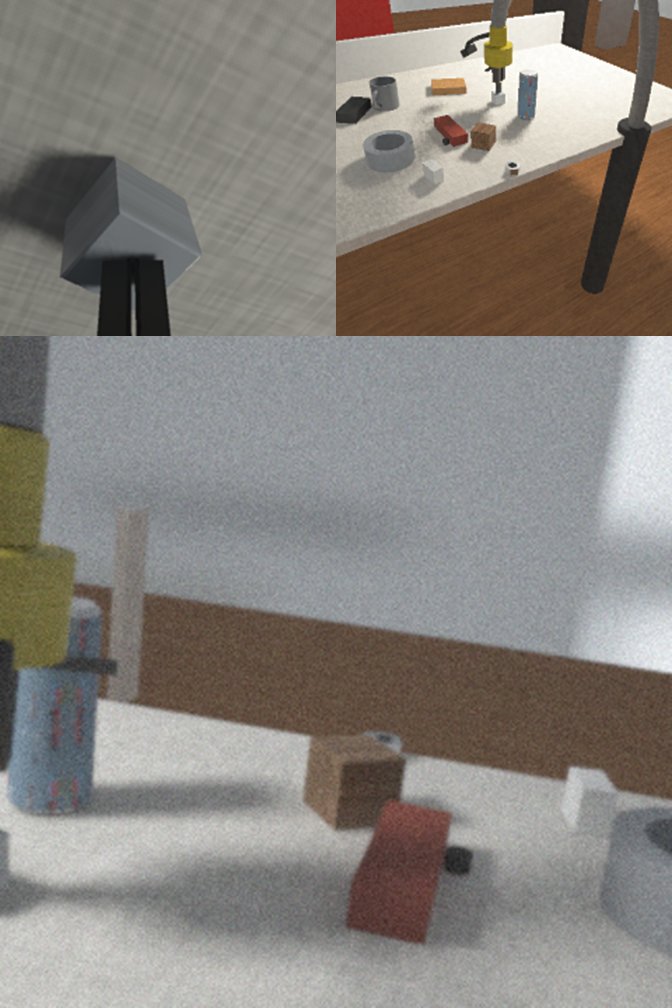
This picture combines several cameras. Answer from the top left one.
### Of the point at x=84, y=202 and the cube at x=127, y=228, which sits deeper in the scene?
The point at x=84, y=202.

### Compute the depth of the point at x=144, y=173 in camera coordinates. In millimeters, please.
155 millimeters.

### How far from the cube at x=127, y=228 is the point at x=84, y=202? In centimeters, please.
3.2 centimeters.

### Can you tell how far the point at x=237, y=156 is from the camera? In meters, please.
0.157 meters.

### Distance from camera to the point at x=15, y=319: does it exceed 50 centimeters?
No.

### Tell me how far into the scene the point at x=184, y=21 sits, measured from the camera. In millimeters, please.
129 millimeters.

